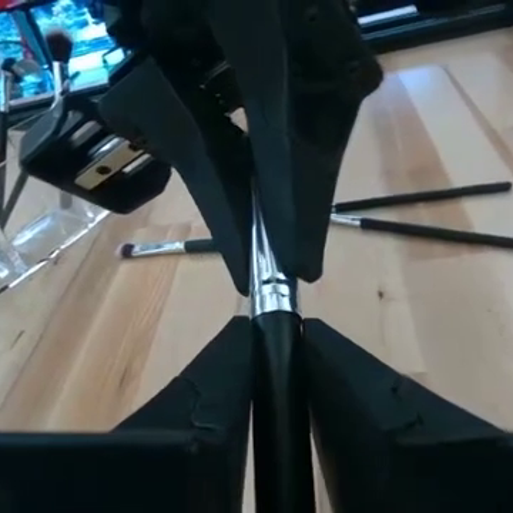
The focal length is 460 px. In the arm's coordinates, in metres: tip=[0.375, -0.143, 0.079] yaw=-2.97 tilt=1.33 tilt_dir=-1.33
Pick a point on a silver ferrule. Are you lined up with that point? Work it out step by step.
Silver ferrule: at (272, 287)
Where the gripper would land if it went straight down: (279, 342)
Gap right in the picture ≈ 0.001 m
Gap up in the picture ≈ 0.009 m
Picture right, in the arm's axes = (cos(yaw), sin(yaw)) = (cos(-2.97), sin(-2.97)) = (-0.985, -0.171)
Picture up, in the arm's axes = (-sin(yaw), cos(yaw)) = (0.171, -0.985)
Move = gap right × picture right + gap up × picture up = 0.001 × (-0.985, -0.171) + 0.009 × (0.171, -0.985) = (0.001, -0.009) m
Goal = tip + move = (0.375, -0.143) + (0.001, -0.009) = (0.376, -0.152) m
Distance to move = √(0.001² + (-0.009)²) = 0.009 m
Lined up (within 0.02 m)? 0.009 < 0.02, so yes
